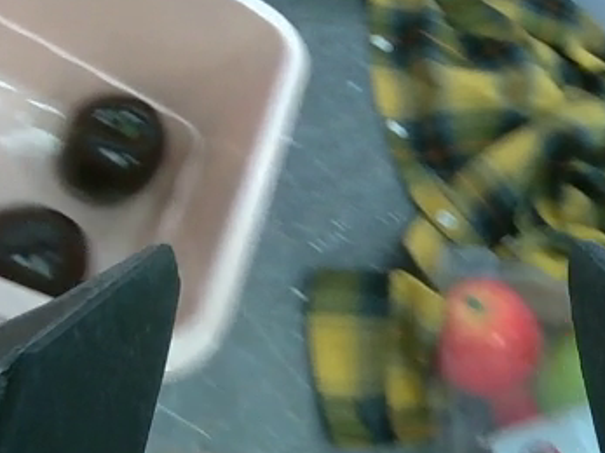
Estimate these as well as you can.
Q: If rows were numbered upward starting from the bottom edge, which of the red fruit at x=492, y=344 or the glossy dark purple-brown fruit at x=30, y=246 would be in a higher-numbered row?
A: the glossy dark purple-brown fruit
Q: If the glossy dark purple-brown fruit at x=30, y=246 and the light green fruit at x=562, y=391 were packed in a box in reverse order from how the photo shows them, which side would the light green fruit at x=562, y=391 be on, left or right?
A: left
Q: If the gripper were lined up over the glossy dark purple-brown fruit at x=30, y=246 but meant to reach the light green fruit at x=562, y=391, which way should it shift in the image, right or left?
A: right
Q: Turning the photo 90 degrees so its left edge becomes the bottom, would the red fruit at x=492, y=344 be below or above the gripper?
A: above
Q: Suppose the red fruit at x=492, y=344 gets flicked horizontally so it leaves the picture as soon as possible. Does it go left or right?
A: right
